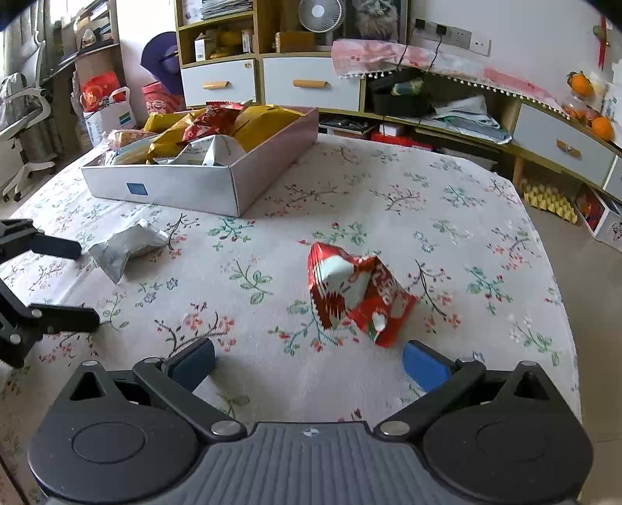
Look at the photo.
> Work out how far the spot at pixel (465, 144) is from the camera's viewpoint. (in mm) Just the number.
824
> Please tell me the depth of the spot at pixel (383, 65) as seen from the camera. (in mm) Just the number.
729
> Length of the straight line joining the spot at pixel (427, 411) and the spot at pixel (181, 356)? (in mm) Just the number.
87
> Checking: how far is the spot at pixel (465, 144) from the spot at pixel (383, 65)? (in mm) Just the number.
383
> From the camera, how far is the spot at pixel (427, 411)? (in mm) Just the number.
61
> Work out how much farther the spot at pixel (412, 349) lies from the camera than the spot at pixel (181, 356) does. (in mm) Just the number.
25
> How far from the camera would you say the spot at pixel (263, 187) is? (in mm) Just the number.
251
